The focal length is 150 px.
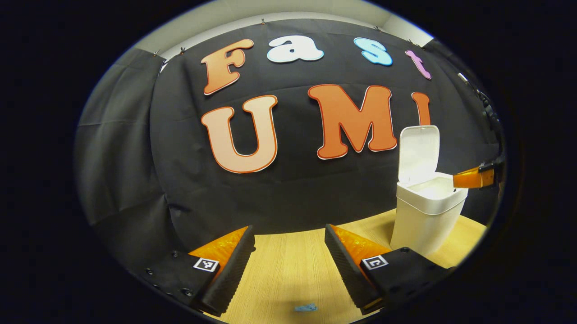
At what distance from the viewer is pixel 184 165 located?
0.551 m

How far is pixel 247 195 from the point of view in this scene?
1.890 ft

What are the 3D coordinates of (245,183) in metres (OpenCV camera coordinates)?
(-0.174, 0.092, 0.567)

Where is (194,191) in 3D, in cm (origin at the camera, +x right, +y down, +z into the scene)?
(-45.1, 15.4, 56.7)

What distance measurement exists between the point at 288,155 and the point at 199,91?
561mm

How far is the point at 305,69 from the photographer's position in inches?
18.43

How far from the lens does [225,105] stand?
51.4 centimetres

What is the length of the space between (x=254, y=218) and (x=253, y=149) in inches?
13.89

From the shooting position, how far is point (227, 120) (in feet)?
1.714

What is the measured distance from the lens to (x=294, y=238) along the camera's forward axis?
567mm

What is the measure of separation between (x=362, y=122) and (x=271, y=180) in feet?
1.478

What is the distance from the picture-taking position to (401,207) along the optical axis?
1.021 ft

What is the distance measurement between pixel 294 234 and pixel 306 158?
16.15 inches

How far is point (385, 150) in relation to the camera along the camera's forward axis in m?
0.508

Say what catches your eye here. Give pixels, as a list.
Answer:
- black cloth wall (135,157)
